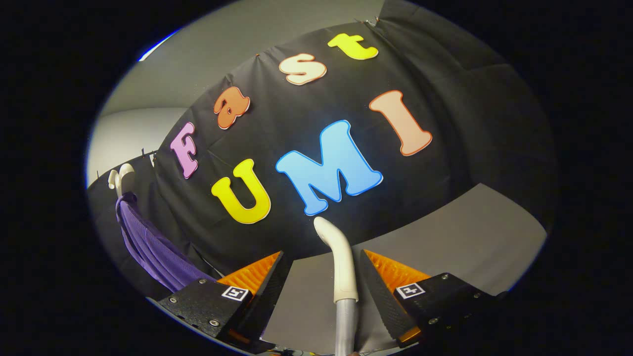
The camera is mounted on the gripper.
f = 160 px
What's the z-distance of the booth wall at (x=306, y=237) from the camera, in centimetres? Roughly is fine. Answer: 72
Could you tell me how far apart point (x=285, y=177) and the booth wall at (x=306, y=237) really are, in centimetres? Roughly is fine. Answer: 33
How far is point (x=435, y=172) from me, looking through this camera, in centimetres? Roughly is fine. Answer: 60
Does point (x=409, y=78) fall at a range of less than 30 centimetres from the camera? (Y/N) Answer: N
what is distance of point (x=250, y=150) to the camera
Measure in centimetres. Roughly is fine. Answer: 68
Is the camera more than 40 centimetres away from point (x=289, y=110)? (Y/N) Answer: Y
